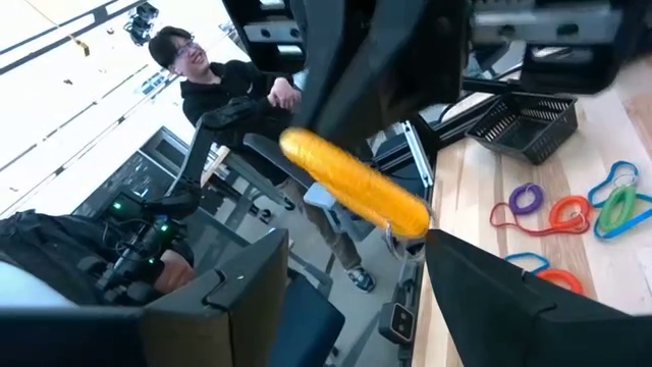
Measured from the fingertips, the yellow coil at pixel (365,192) is 0.020 m away.
